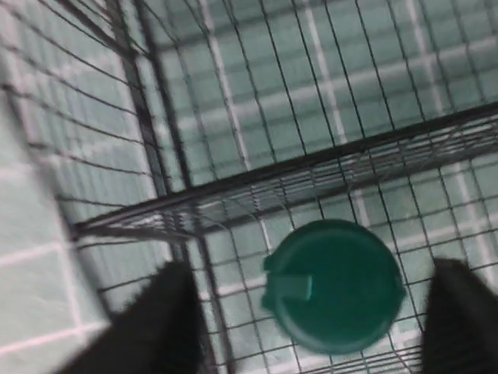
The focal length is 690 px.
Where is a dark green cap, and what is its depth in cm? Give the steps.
Position in the image: (332, 287)
Edge pixels: (289, 234), (377, 341)
Span in the image = √((377 - 289)² + (341 - 234)²) = 139 px
Physical span ≈ 3.8 cm
Distance = focal length · physical span / span in the image = 690 · 3.8 / 139 = 18.9 cm
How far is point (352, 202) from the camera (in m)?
0.326
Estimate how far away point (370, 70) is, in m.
0.335
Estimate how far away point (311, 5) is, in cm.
34.4
